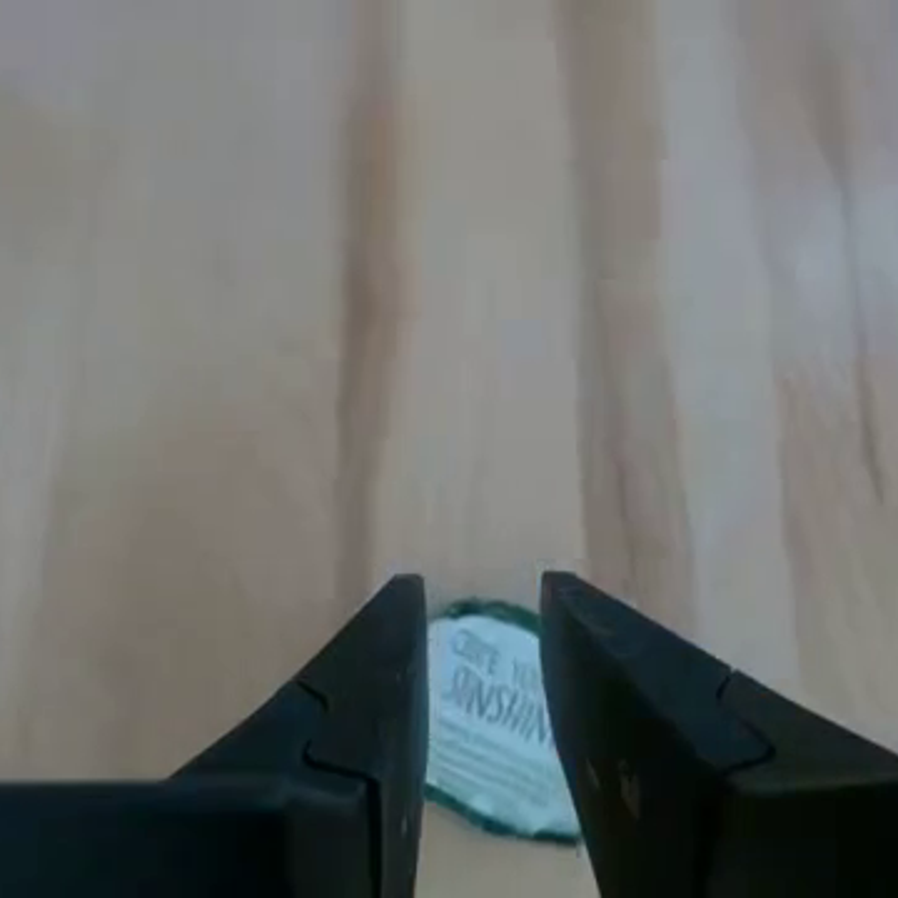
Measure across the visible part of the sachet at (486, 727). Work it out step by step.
Physical span ≈ 3.5 cm
Endpoints: (464, 615), (508, 833)
Apparent span = √((508 − 464)² + (833 − 615)²) = 222 px
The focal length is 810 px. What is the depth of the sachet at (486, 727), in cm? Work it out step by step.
Distance = focal length × physical span ÷ apparent span = 810 × 3.5 ÷ 222 = 12.8 cm
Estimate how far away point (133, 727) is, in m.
0.120
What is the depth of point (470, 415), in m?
0.146
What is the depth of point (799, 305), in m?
0.173
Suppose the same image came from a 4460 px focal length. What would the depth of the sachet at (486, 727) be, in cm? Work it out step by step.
Distance = focal length × physical span ÷ apparent span = 4460 × 3.5 ÷ 222 = 70.3 cm
